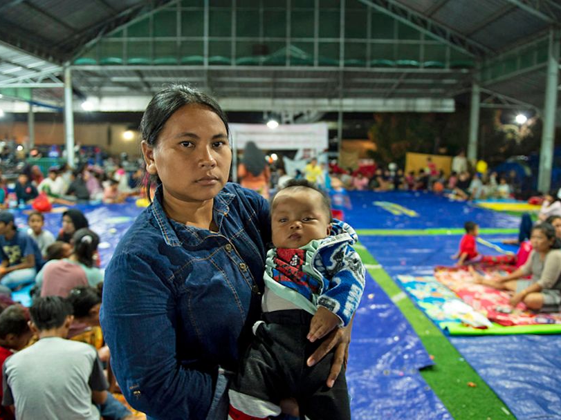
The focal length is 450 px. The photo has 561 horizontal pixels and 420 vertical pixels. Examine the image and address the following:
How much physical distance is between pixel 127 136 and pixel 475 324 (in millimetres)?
24441

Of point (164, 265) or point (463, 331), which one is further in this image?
point (463, 331)

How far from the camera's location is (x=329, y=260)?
154cm

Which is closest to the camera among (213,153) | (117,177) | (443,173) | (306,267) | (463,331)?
(213,153)

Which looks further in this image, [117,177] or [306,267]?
[117,177]

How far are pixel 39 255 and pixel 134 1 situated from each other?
1422 centimetres

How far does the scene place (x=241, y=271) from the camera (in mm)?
1325

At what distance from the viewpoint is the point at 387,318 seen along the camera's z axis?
458cm

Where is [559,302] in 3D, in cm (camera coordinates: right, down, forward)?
(293, 97, 474)

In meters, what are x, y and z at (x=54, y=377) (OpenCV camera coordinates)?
(-1.19, 0.89, 2.36)

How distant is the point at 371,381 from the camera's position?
344 cm

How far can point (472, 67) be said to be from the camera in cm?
1822

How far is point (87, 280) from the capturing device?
4.10m

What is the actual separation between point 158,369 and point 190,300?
0.60 ft

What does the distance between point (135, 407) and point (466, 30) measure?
18777 mm

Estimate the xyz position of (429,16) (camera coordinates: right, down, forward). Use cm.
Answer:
(573, -748, 1735)

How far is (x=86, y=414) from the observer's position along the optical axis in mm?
2447

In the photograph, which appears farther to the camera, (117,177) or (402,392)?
(117,177)

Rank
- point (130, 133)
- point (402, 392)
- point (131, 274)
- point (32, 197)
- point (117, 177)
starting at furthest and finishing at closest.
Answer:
point (130, 133) → point (117, 177) → point (32, 197) → point (402, 392) → point (131, 274)

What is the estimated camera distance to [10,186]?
13.4 metres

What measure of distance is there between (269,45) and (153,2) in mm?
4757

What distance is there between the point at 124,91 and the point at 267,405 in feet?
70.5

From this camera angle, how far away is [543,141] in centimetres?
1404
